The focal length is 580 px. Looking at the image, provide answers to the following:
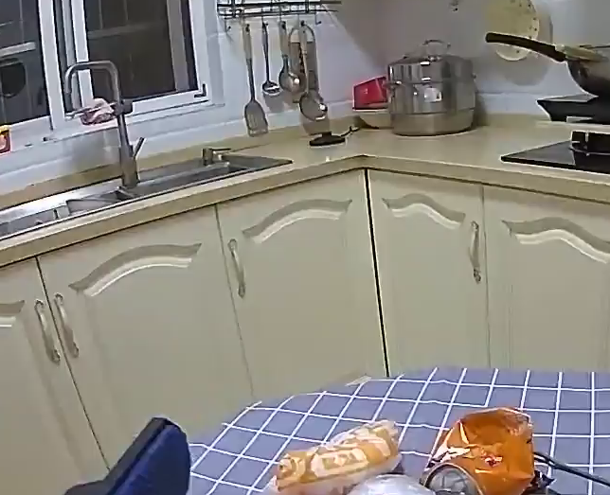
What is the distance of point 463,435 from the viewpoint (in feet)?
1.464

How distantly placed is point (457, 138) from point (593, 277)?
27.89 inches

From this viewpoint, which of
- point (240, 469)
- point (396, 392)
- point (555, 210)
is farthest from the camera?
point (555, 210)

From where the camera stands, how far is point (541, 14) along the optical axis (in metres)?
1.551

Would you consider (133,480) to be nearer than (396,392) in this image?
Yes

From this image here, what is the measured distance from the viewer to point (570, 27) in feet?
4.884

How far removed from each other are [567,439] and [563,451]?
0.017 m

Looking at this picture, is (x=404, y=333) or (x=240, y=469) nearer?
(x=240, y=469)

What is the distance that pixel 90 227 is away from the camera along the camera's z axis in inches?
47.27

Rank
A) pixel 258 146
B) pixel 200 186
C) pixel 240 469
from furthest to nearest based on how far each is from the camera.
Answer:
1. pixel 258 146
2. pixel 200 186
3. pixel 240 469

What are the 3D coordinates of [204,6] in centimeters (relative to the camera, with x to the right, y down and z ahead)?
(-36.7, -80.5, 184.4)

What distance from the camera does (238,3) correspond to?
1880 mm

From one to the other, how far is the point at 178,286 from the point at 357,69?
1231 millimetres

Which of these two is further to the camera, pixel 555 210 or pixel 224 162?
pixel 224 162

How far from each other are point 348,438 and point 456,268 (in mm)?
963

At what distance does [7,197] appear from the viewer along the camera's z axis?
1594 mm

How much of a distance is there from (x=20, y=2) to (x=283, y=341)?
135.2 centimetres

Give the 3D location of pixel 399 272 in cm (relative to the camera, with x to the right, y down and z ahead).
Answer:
(25.0, 6.5, 154.2)

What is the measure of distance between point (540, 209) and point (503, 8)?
2.833 ft

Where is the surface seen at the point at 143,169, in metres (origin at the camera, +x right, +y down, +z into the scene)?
(-0.515, -0.241, 1.790)

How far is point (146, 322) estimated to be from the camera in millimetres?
1299

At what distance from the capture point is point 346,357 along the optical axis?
163.7cm

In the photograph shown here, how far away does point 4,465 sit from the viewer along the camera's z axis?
3.781 feet
